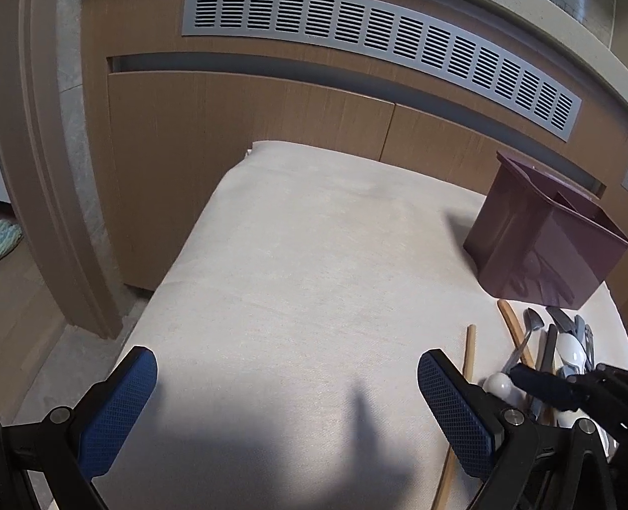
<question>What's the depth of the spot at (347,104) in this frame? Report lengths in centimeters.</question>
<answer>roughly 37.4 centimeters</answer>
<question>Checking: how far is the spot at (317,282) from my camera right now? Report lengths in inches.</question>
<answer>roughly 8.6 inches</answer>
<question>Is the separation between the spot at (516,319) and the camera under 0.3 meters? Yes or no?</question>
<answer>yes</answer>
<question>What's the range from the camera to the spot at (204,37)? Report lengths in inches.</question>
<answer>roughly 12.6 inches</answer>
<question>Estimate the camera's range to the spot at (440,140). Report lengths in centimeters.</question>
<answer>roughly 38.8 centimeters</answer>
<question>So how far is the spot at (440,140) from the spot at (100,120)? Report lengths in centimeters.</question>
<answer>roughly 54.5 centimeters</answer>
